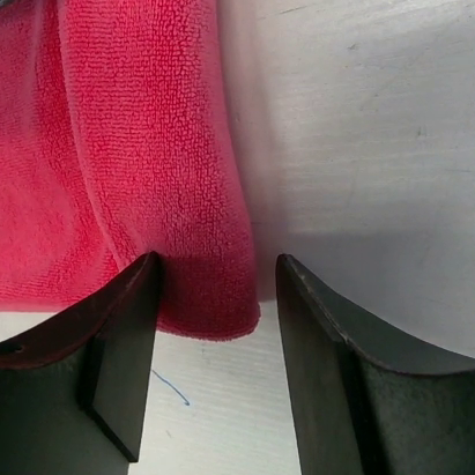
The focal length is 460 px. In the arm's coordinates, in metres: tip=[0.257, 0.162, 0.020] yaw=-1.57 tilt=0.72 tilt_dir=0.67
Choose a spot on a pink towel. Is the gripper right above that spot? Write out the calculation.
Pink towel: at (52, 148)
Going straight down, the gripper lands at: (217, 265)
Gap right in the image ≈ -0.071 m
Gap up in the image ≈ 0.032 m
Image right, in the arm's axes = (cos(yaw), sin(yaw)) = (cos(-1.57), sin(-1.57)) = (0.001, -1.000)
Image up, in the arm's axes = (-sin(yaw), cos(yaw)) = (1.000, 0.001)
Move = gap right · image right + gap up · image up = -0.071 · (0.001, -1.000) + 0.032 · (1.000, 0.001) = (0.032, 0.071) m
New position = tip + move = (0.257, 0.162) + (0.032, 0.071) = (0.289, 0.233) m
Distance to move = √(0.032² + 0.071²) = 0.078 m
Lined up (within 0.02 m)? 0.078 ≥ 0.02, so no
